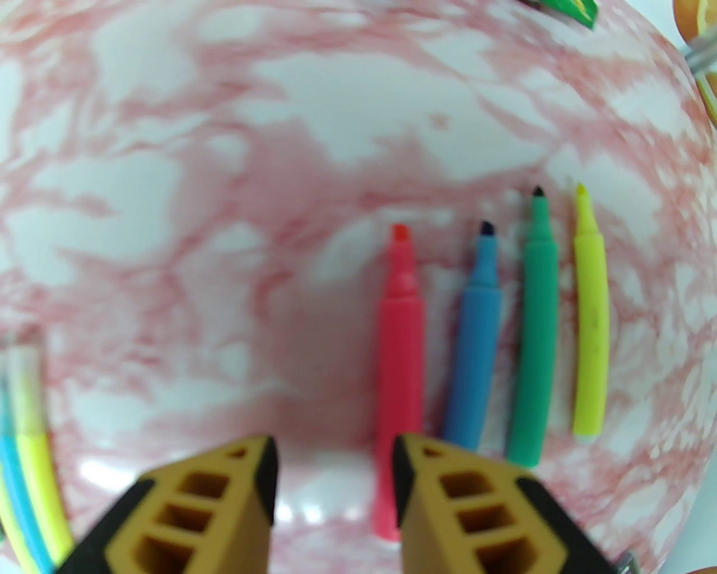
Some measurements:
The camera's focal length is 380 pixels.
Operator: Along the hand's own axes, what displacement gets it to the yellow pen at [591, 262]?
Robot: right 10.9 centimetres, up 2.7 centimetres, forward 6.3 centimetres
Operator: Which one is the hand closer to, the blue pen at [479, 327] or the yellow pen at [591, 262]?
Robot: the blue pen
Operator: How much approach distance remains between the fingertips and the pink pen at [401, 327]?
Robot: 3.9 centimetres
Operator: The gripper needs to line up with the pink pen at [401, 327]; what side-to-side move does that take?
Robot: right 1.9 centimetres
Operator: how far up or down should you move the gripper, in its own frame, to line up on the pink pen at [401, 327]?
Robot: up 1.5 centimetres
